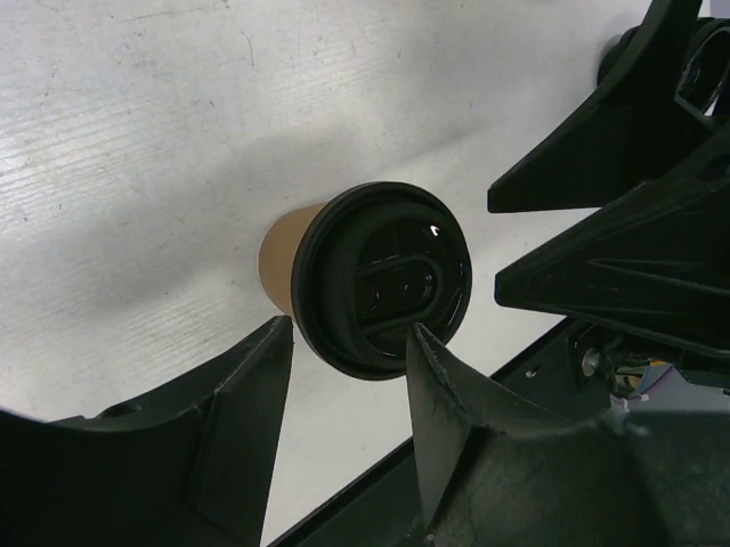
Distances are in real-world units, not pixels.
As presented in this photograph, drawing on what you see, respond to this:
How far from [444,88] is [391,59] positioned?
48 millimetres

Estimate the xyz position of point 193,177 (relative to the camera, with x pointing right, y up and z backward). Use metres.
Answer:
(-0.091, 0.055, -0.241)

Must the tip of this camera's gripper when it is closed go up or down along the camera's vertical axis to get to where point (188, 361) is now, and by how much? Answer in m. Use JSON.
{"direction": "down", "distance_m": 0.030}

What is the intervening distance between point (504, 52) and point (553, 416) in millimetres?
350

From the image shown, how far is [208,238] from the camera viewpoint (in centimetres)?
25.0

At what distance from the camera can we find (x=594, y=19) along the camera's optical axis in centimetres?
40.2

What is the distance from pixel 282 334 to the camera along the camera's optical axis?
5.31 inches

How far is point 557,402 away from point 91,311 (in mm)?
422

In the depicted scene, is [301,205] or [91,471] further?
[301,205]

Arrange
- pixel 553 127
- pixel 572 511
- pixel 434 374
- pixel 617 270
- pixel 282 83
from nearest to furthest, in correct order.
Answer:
pixel 572 511
pixel 434 374
pixel 617 270
pixel 282 83
pixel 553 127

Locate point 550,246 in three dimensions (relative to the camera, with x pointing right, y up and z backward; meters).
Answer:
(0.067, 0.011, -0.161)

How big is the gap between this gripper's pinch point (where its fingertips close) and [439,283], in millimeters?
63

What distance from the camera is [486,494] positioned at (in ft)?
0.18

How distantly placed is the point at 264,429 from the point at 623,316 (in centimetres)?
13.1

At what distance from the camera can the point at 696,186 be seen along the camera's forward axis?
13.4cm

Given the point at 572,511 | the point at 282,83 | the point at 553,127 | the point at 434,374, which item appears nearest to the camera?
the point at 572,511

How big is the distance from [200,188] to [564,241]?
18.5 cm

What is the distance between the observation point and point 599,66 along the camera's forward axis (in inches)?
16.33

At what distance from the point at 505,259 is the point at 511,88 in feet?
0.46

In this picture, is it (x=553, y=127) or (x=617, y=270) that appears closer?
(x=617, y=270)

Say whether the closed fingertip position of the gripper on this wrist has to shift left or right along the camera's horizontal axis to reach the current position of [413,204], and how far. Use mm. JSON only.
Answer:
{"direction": "right", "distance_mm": 26}

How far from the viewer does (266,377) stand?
115mm

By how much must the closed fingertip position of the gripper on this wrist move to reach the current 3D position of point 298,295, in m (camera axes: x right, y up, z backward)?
(-0.020, 0.010, -0.028)

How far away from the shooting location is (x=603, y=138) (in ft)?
0.68

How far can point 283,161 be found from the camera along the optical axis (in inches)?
10.52

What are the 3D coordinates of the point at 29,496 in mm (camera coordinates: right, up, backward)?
(-30, -20, -40)

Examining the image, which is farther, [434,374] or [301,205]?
[301,205]
